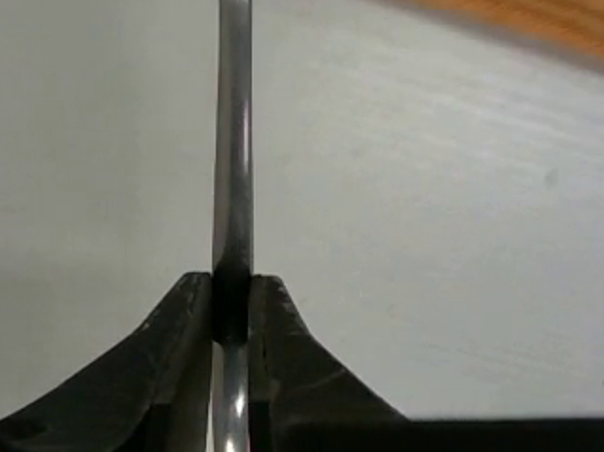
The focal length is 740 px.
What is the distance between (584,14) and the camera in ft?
0.804

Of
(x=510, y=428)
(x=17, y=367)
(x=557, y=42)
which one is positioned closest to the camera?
(x=510, y=428)

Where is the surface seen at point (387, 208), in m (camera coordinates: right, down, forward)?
(0.028, -0.006, 0.247)

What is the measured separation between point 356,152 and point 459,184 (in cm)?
3.7

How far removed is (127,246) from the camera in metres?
0.234

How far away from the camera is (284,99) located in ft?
0.782

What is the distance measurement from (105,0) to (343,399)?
18.3 centimetres

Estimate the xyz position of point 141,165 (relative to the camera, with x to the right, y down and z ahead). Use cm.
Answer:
(-5.1, -1.9, 23.3)

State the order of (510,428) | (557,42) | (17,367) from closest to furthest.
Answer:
(510,428) → (17,367) → (557,42)

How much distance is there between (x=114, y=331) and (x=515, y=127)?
0.149 m

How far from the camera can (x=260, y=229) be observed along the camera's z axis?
240 millimetres

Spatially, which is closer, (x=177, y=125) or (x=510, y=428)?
(x=510, y=428)

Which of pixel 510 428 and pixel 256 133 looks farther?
pixel 256 133

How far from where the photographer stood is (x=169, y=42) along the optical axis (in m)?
0.231

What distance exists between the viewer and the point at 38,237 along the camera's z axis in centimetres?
22.9

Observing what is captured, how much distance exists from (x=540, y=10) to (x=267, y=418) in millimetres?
208

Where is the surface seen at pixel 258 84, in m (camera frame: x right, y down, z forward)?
(-0.014, -0.046, 0.236)

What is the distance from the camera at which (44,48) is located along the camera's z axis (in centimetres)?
22.5

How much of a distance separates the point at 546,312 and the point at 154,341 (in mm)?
190

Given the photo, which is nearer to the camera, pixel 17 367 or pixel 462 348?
pixel 17 367

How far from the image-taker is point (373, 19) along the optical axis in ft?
0.790

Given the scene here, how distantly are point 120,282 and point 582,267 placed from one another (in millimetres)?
157

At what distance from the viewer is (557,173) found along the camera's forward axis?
0.838 ft
